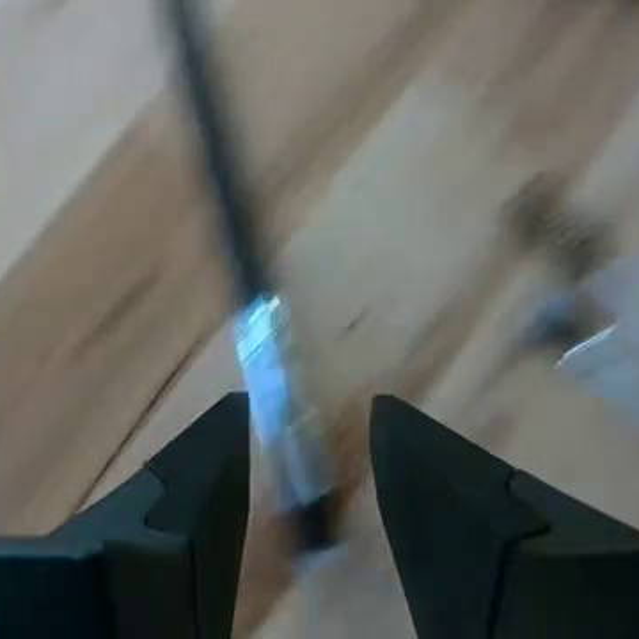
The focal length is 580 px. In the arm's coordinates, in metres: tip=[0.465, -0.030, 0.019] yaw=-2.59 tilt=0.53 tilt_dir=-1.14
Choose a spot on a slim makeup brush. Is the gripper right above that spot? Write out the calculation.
Slim makeup brush: pixel (260, 364)
Spot straight below the gripper: (312, 426)
Error right in the picture ≈ -0.011 m
Error up in the picture ≈ 0.013 m
Picture right, in the arm's axes = (cos(yaw), sin(yaw)) = (cos(-2.59), sin(-2.59)) = (-0.852, -0.524)
Picture up, in the arm's axes = (-sin(yaw), cos(yaw)) = (0.524, -0.852)
Move = error right × picture right + error up × picture up = -0.011 × (-0.852, -0.524) + 0.013 × (0.524, -0.852) = (0.016, -0.005) m
New position = tip + move = (0.465, -0.030) + (0.016, -0.005) = (0.481, -0.035) m
Distance to move = √(0.016² + (-0.005)²) = 0.017 m
Lined up (within 0.02 m)? 0.017 < 0.02, so yes
